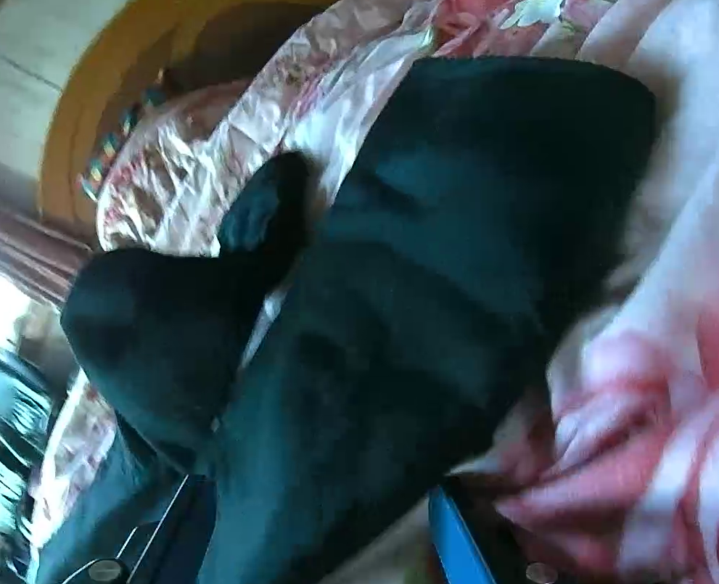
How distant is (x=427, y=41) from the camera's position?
0.785 ft

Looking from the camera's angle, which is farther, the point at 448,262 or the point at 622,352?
the point at 448,262

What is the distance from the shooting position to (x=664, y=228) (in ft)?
0.299

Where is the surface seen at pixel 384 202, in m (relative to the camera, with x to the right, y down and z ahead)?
(0.010, -0.036, 0.178)

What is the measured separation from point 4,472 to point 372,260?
9.247ft

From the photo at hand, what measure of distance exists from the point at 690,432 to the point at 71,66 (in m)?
1.993

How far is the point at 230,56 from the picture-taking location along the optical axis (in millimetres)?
1482

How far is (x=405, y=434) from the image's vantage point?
0.125m

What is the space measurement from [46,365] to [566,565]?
243.0 cm

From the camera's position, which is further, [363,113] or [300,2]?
[300,2]

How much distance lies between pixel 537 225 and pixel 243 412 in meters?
0.184

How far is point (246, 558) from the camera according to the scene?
0.148m

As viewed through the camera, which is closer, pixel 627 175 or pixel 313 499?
pixel 627 175

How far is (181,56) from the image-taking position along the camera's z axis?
1.435 m

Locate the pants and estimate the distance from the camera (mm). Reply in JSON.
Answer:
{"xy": [396, 295], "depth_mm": 153}

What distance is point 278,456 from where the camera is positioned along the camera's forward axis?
0.538 ft

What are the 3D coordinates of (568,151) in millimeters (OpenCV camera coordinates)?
(58, -41, 111)

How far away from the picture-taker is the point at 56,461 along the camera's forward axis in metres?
0.627
